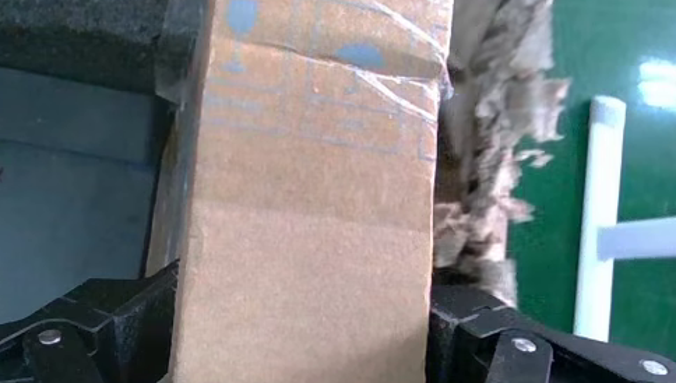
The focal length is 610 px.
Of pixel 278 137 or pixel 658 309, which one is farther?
pixel 658 309

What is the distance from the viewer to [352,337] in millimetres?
122

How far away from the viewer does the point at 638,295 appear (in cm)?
43.3

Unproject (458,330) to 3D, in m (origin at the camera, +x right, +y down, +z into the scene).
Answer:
(0.023, 0.027, 0.121)

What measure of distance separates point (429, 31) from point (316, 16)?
25 mm

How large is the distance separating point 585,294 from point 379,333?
0.336 meters

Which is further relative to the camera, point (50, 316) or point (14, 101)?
point (14, 101)

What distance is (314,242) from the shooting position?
0.401 feet

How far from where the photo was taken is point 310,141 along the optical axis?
125mm

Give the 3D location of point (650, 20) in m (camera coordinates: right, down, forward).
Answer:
(0.212, -0.117, 0.464)

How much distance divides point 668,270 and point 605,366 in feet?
1.237

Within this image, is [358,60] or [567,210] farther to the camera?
[567,210]

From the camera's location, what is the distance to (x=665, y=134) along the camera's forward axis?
45.9 centimetres

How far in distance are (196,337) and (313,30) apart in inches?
2.61

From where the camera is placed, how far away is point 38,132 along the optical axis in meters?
0.337

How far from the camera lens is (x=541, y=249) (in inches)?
16.71

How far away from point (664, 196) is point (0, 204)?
43.7cm

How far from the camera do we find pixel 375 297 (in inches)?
4.90

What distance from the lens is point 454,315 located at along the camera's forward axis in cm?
12.5

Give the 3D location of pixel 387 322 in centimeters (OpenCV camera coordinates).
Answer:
(1.0, 2.7, 12.5)
